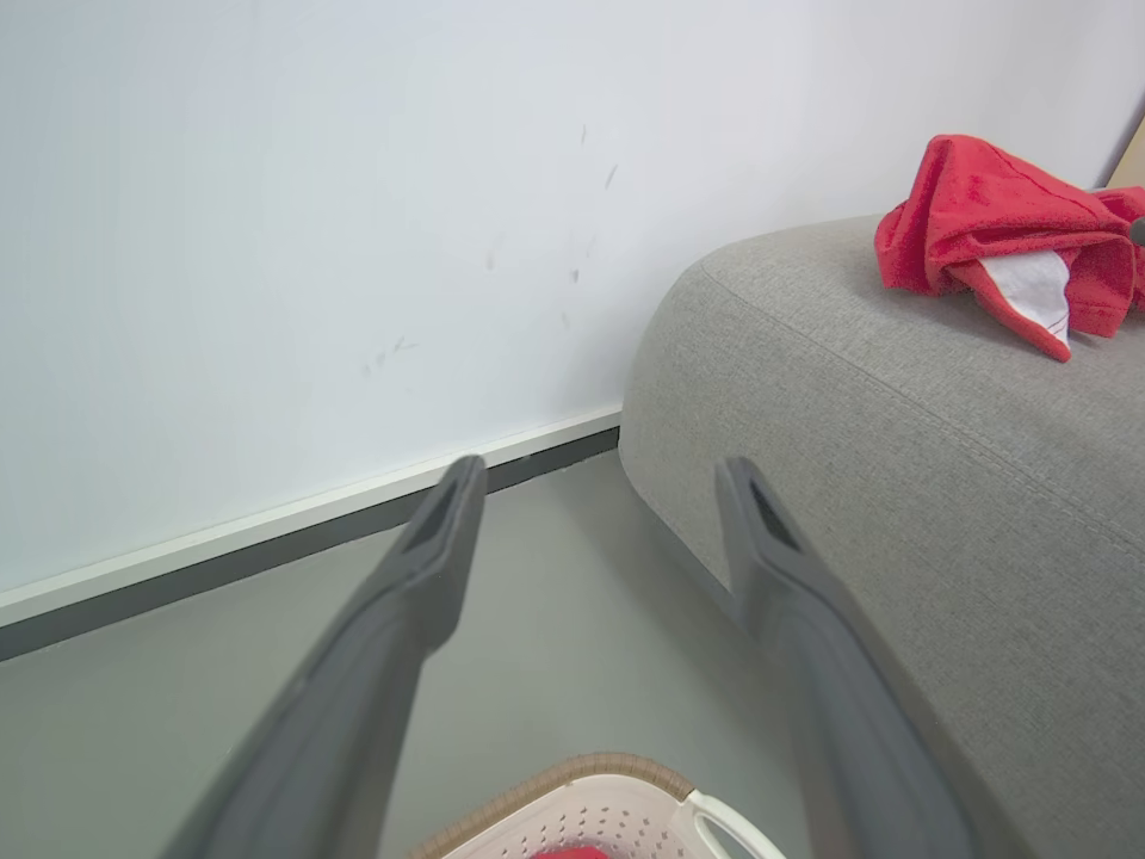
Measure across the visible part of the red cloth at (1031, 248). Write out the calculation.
True size ≈ 9.1 cm
Opposite edges: (1001, 321), (1060, 181)
Apparent size = sqrt((1060 - 1001)^2 + (321 - 181)^2) = 152 px
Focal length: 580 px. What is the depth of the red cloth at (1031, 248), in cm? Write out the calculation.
Depth = focal length * true size / apparent size = 580 * 9.1 / 152 = 34.7 cm
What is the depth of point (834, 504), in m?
0.370
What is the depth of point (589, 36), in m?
0.444
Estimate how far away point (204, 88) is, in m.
0.334
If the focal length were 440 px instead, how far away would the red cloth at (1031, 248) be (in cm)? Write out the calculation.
Depth = focal length * true size / apparent size = 440 * 9.1 / 152 = 26.3 cm
